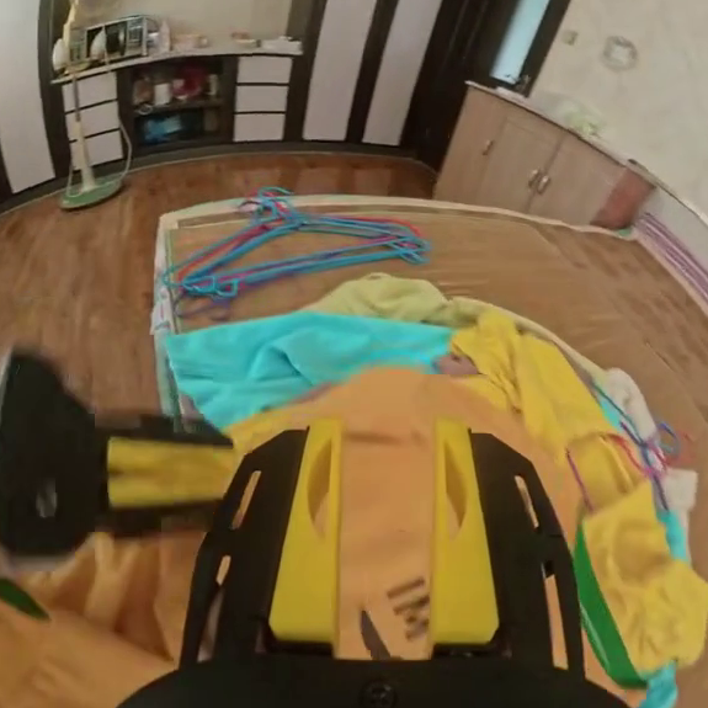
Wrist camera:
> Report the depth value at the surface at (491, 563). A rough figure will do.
Roughly 6 centimeters.
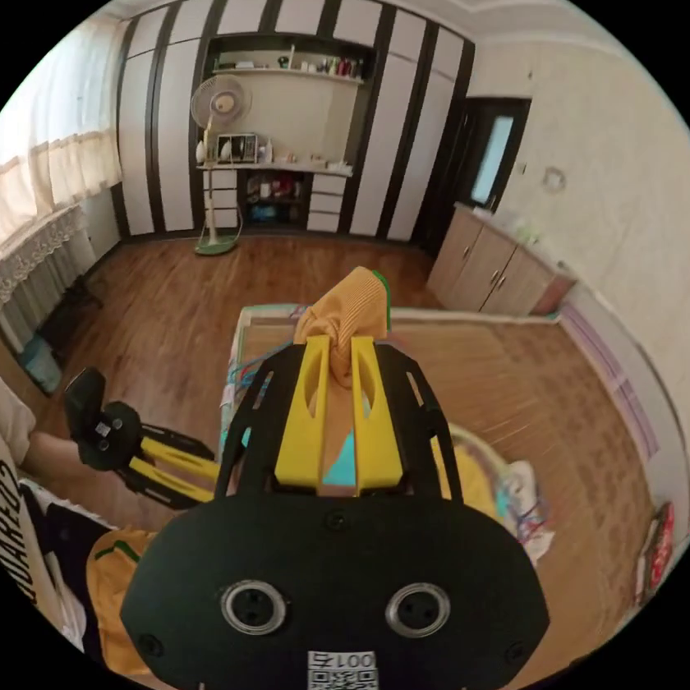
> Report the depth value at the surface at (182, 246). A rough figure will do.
Roughly 210 centimeters.
